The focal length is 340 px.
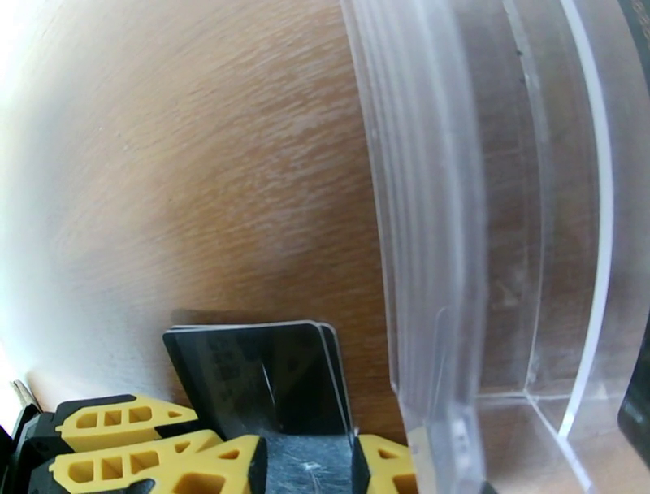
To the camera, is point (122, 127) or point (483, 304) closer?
point (483, 304)

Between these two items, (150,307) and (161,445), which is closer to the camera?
(161,445)

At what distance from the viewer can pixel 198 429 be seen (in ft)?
0.341

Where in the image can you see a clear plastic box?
(488, 202)

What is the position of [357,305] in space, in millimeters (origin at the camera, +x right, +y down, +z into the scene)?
(9, 7, 73)

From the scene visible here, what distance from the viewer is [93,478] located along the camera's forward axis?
72mm

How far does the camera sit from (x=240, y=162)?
0.073 metres

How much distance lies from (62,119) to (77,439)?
0.125 metres

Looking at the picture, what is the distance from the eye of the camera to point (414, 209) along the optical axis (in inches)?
2.39

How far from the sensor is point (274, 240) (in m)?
0.076

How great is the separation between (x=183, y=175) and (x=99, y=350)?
0.111m

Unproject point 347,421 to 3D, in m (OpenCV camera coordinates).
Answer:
(0.008, 0.039, 0.084)

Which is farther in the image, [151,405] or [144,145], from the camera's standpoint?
[151,405]

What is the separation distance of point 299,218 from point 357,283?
1.8 centimetres

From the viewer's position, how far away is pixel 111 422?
0.098 meters

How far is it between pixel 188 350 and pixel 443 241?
0.256 ft

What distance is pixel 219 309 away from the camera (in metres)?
0.090

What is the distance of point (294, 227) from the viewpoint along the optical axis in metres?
0.073
